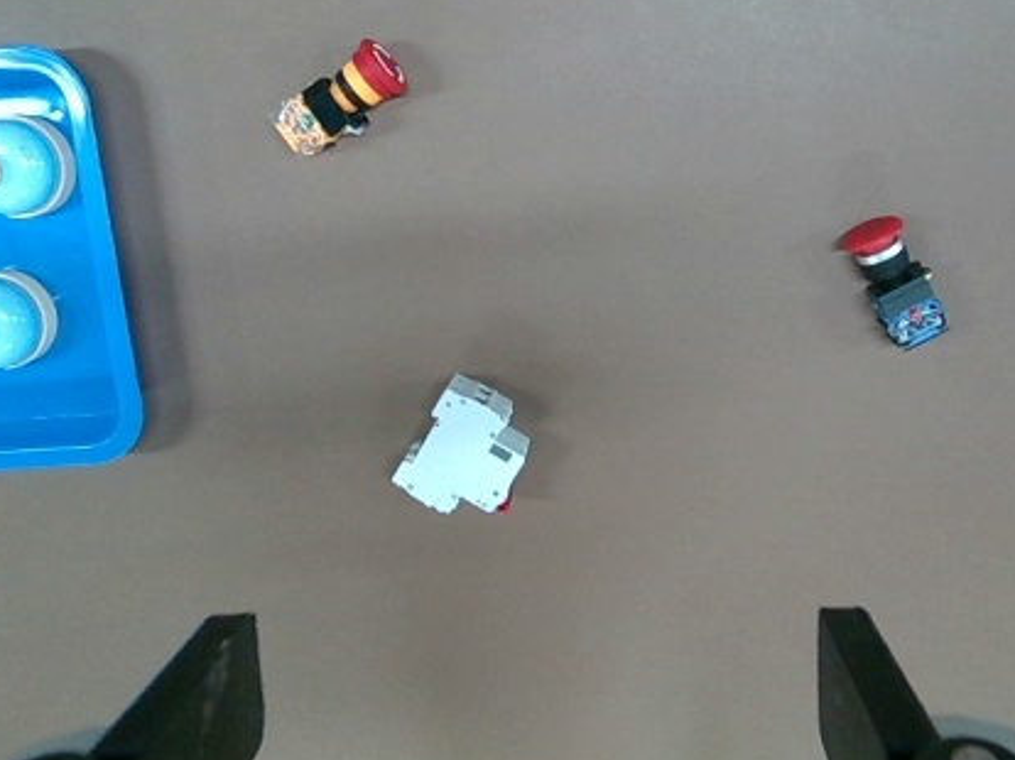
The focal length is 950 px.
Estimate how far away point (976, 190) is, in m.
0.588
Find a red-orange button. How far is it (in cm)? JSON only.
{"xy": [339, 99], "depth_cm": 56.2}
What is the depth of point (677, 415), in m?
0.625
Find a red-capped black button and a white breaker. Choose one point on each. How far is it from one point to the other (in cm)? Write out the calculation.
Red-capped black button: at (891, 283), depth: about 57.8 cm
White breaker: at (462, 449), depth: about 59.5 cm
Gap across the image: about 28.4 cm
Depth gap = 59.5 - 57.8 = 1.7 cm
Distance = sqrt(gap across the image^2 + depth gap^2) = sqrt(28.4^2 + 1.7^2) = 28.5 cm
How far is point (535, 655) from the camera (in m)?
0.664
